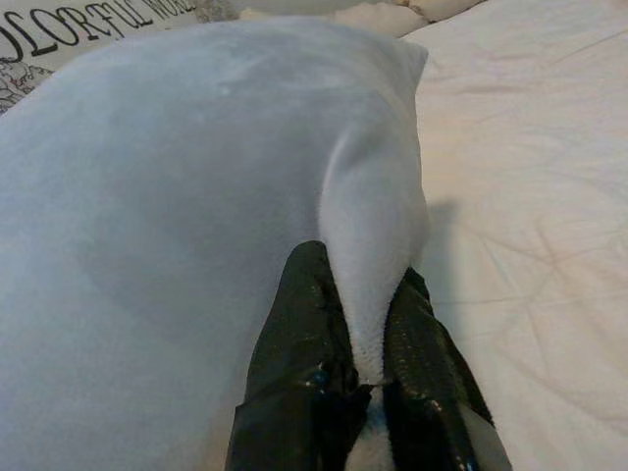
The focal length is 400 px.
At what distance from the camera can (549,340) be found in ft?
0.852

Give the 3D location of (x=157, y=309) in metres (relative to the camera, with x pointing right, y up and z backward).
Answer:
(-0.034, -0.017, -0.088)

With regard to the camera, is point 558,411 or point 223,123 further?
point 558,411

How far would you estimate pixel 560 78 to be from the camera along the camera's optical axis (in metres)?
0.544

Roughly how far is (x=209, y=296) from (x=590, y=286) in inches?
11.40

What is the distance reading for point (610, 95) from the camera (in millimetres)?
461

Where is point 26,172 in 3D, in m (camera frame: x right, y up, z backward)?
(-0.079, 0.017, -0.111)

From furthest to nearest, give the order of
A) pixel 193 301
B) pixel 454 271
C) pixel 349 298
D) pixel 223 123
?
1. pixel 454 271
2. pixel 223 123
3. pixel 193 301
4. pixel 349 298

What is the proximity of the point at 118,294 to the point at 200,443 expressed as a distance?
0.037m

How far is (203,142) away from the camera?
0.117 m

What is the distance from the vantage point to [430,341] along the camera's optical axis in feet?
0.209

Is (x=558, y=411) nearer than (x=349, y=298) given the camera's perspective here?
No

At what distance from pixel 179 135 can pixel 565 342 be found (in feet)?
0.865

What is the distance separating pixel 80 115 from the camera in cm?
12.3

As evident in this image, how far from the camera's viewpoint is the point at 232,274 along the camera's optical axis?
98mm

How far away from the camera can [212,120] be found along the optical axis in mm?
122

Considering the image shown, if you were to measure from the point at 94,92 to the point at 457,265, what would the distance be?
0.296 m

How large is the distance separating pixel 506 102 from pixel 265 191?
0.546 m

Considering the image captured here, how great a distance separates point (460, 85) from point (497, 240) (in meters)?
0.405

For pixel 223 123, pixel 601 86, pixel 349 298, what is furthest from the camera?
pixel 601 86

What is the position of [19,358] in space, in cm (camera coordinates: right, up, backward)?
(-5.6, -2.4, -7.7)

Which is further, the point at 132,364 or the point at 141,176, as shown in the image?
the point at 141,176

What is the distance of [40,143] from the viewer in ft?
0.384
